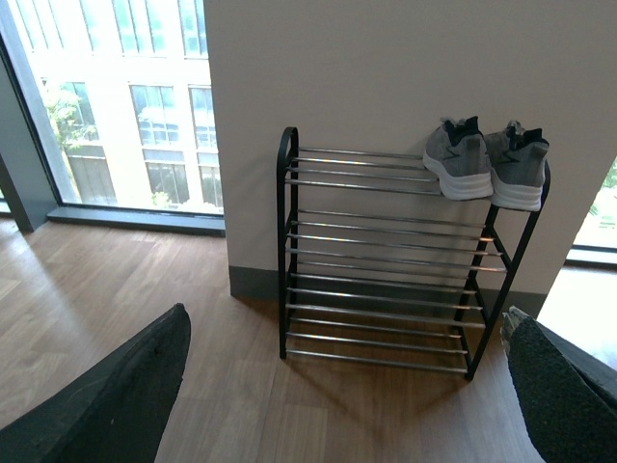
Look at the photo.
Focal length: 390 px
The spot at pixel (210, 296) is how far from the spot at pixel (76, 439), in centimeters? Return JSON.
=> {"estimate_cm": 107.9}
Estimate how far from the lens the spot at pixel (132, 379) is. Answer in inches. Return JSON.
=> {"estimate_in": 2.9}
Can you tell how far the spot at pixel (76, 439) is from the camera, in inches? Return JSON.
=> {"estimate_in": 2.3}
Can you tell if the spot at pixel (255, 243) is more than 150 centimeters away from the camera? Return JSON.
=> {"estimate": false}
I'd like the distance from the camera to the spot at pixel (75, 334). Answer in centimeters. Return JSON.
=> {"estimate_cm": 101.0}
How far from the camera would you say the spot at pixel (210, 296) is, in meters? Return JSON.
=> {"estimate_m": 1.101}
